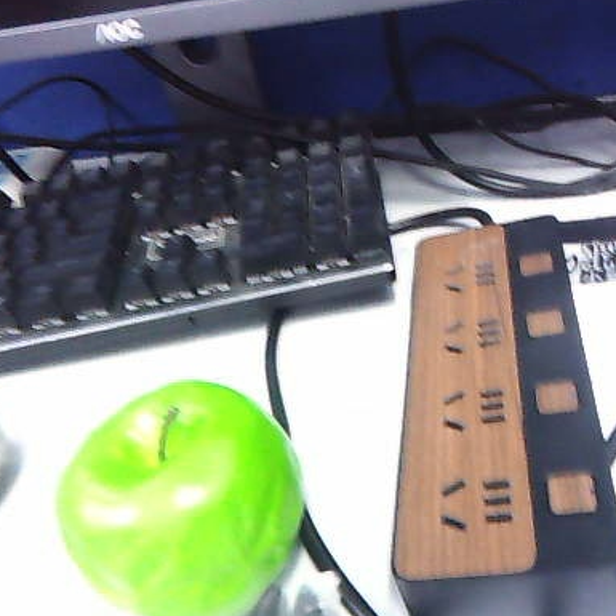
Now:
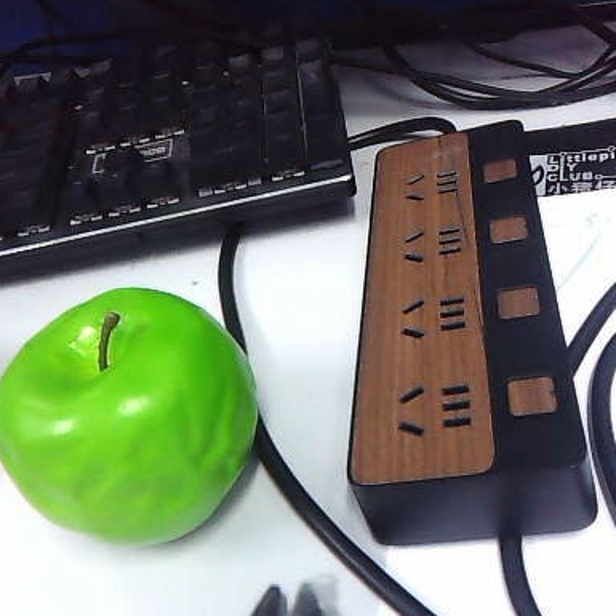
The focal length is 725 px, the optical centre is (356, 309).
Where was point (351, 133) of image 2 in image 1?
[390, 220]
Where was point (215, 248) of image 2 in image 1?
[261, 331]
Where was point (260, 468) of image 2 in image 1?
[303, 554]
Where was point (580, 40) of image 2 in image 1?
[610, 131]
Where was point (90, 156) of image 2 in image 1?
[145, 242]
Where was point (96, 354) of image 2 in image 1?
[156, 445]
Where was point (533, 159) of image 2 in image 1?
[567, 247]
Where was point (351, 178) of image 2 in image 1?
[391, 266]
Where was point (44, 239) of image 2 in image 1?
[102, 323]
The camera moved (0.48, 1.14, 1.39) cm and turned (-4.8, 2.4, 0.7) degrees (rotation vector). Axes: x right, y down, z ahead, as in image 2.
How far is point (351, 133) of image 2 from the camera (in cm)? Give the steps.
Same point in image 1: (390, 220)
Lens distortion: small
With the camera's turn undone = (390, 220) rotated by (4.8, -2.4, -0.7) degrees = (358, 157)
Disparity in y = 157 - 133 = 24 px
Pixels from centre = 157 - 309 = -152 px
Depth = (focal length × move down - pixels from centre × move ahead) / disparity = (725 × 1.14 - (-152) × 1.39) / 24 = (826.5 - (-211.28)) / 24 = 1037.78 / 24 = 43.2 cm
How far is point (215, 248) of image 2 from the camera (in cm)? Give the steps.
Same point in image 1: (261, 331)
Lens distortion: small
With the camera's turn undone = (261, 331) rotated by (4.8, -2.4, -0.7) degrees = (230, 272)
Disparity in y = 272 - 248 = 24 px
Pixels from centre = 272 - 309 = -37 px
Depth = (focal length × move down - pixels from centre × move ahead) / disparity = (725 × 1.14 - (-37) × 1.39) / 24 = (826.5 - (-51.43)) / 24 = 877.93 / 24 = 36.6 cm
